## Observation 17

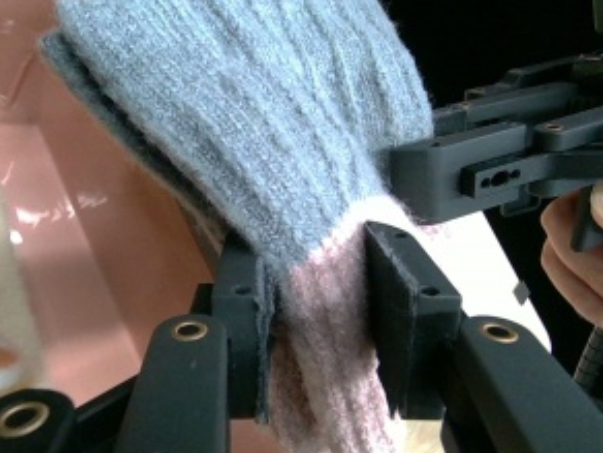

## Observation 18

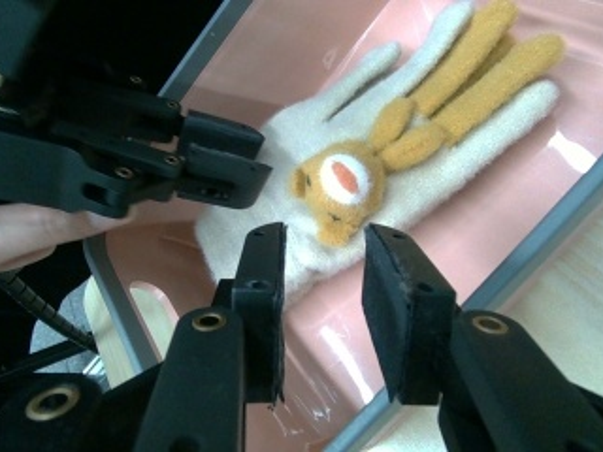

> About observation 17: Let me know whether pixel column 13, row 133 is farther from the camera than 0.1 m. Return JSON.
{"value": true}
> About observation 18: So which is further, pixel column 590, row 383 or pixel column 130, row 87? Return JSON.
{"value": "pixel column 130, row 87"}
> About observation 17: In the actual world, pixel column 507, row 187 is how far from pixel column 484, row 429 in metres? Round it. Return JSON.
{"value_m": 0.08}
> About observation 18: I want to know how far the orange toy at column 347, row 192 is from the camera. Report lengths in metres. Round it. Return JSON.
{"value_m": 0.18}
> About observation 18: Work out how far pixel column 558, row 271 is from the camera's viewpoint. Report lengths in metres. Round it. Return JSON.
{"value_m": 0.18}
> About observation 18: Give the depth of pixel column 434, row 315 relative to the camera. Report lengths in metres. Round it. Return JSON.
{"value_m": 0.08}
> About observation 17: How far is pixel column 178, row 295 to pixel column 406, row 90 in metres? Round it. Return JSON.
{"value_m": 0.13}
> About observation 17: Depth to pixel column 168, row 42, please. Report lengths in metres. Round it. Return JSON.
{"value_m": 0.09}
